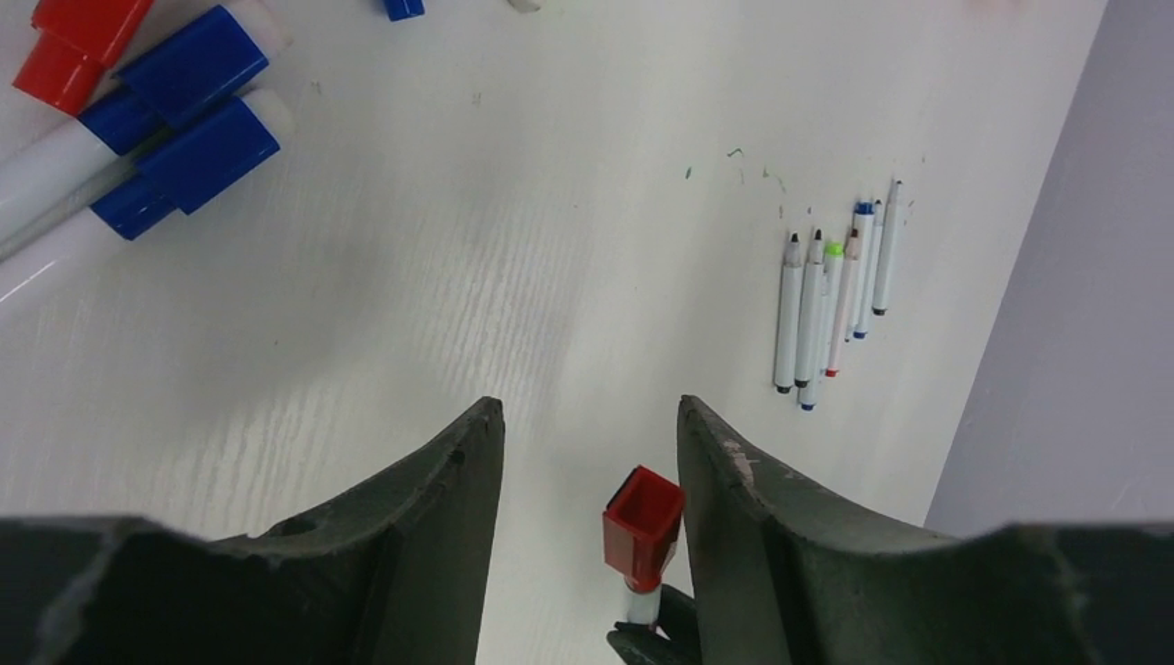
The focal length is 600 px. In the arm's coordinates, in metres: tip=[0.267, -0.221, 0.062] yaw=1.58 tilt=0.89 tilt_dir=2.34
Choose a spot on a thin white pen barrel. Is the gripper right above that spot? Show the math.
Thin white pen barrel: pixel (79, 245)
Where the gripper would land: (472, 354)
Gap right in the image ≈ -0.088 m
Gap up in the image ≈ 0.045 m
Image right, in the arm's axes = (cos(yaw), sin(yaw)) = (cos(1.58), sin(1.58)) = (-0.009, 1.000)
Image up, in the arm's axes = (-sin(yaw), cos(yaw)) = (-1.000, -0.009)
Move = gap right × image right + gap up × image up = -0.088 × (-0.009, 1.000) + 0.045 × (-1.000, -0.009) = (-0.044, -0.088) m
Goal = tip + move = (0.267, -0.221) + (-0.044, -0.088) = (0.223, -0.309) m
Distance to move = √((-0.044)² + (-0.088)²) = 0.098 m
Lined up (within 0.02 m)? 0.098 ≥ 0.02, so no
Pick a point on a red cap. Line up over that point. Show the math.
Red cap: pixel (641, 516)
Where the gripper would land: (472, 354)
Gap right in the image ≈ -0.019 m, ignoring height (the point only appears right of the landing spot because of the viewpoint)
Gap up in the image ≈ -0.004 m
Image right, in the arm's axes = (cos(yaw), sin(yaw)) = (cos(1.58), sin(1.58)) = (-0.009, 1.000)
Image up, in the arm's axes = (-sin(yaw), cos(yaw)) = (-1.000, -0.009)
Move = gap right × image right + gap up × image up = -0.019 × (-0.009, 1.000) + (-0.004) × (-1.000, -0.009) = (0.004, -0.019) m
Goal = tip + move = (0.267, -0.221) + (0.004, -0.019) = (0.271, -0.240) m
Distance to move = √(0.004² + (-0.019)²) = 0.019 m
Already lined up (within 0.02 m)? 0.019 < 0.02, so yes
